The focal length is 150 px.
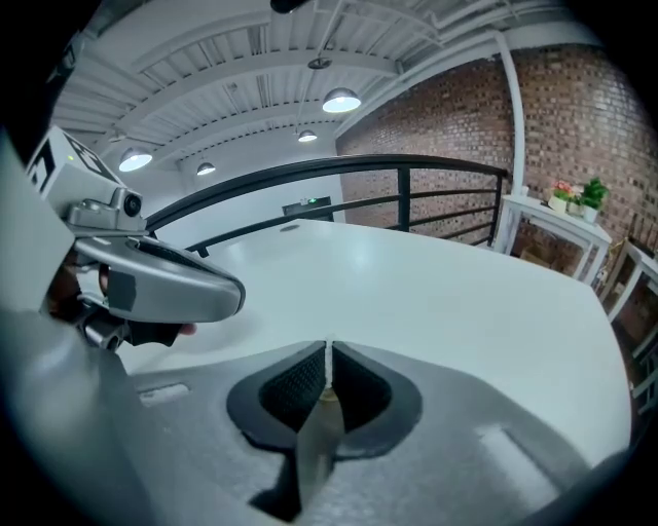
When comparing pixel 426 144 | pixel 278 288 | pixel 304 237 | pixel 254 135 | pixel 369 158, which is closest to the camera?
pixel 278 288

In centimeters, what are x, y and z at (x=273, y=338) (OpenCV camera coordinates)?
(-5.6, 7.3, 14.3)

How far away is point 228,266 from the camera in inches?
12.52

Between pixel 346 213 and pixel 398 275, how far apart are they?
5536mm

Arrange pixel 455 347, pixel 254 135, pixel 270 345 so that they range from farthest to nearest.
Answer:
1. pixel 254 135
2. pixel 270 345
3. pixel 455 347

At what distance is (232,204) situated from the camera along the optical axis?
405.0cm

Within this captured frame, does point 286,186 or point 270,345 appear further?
point 286,186

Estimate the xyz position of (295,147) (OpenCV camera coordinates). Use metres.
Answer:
(-1.031, -3.533, 3.976)

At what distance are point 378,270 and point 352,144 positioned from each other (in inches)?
186.53

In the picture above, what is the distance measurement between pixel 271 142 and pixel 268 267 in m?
5.214

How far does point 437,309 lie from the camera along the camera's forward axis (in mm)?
143

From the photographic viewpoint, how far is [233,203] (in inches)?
159.56

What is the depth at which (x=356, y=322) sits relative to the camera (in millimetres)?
151

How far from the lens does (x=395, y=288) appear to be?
0.603 feet

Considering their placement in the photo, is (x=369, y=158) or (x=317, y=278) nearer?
(x=317, y=278)

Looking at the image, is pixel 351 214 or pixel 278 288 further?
pixel 351 214

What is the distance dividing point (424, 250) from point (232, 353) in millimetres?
308

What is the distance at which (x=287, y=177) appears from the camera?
23.99 inches

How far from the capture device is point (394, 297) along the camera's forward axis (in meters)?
0.171

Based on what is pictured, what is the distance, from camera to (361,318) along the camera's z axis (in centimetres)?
15.3

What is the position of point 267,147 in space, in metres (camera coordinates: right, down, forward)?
(-1.814, -3.441, 3.747)

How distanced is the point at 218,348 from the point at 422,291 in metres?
0.239

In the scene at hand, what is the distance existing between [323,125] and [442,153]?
12.973ft
